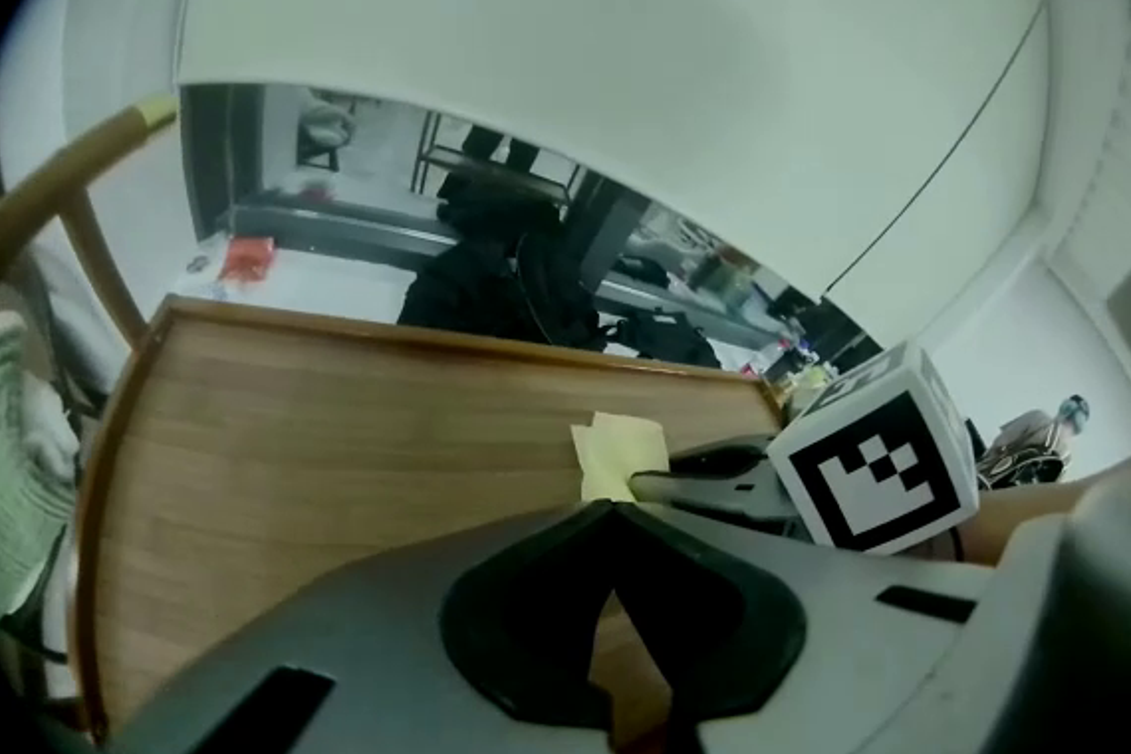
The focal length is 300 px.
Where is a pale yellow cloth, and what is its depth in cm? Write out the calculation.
Location: (620, 445)
Endpoints: (578, 457), (667, 457)
Size in pixels = 667 - 578 = 89 px
Actual size: about 6.5 cm
Distance = focal length * actual size / size in pixels = 300 * 6.5 / 89 = 21.9 cm
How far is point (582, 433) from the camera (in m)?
0.22
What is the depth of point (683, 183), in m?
0.52
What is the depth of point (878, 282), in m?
0.96
